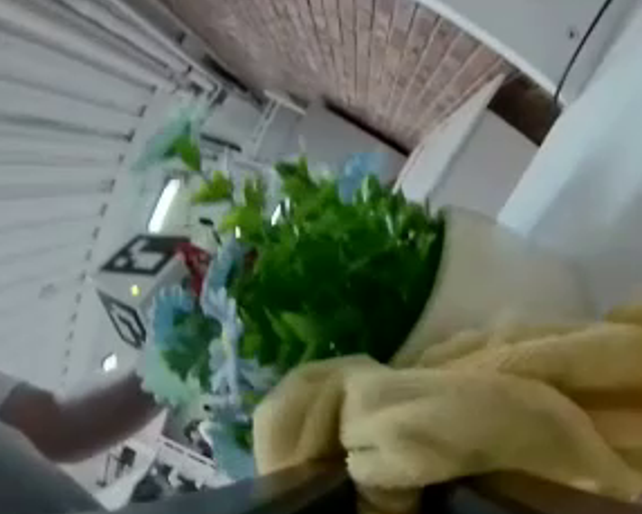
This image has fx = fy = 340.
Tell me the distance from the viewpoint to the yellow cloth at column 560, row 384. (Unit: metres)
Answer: 0.072 m
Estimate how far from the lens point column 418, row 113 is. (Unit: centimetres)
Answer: 149.1 cm
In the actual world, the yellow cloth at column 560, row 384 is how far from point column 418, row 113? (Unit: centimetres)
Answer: 163.1 cm
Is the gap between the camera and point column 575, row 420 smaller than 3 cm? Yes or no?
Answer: No
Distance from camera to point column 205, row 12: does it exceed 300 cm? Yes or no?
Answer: No
